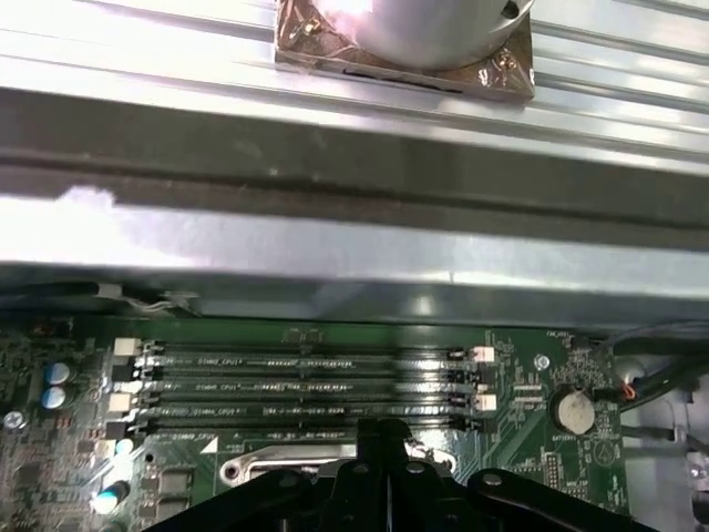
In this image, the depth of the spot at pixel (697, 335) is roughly 9 inches.
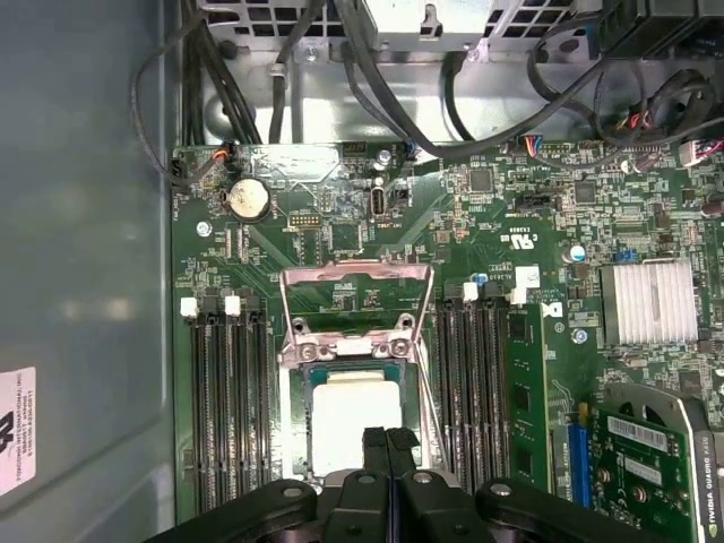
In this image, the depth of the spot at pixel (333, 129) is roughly 10 inches.
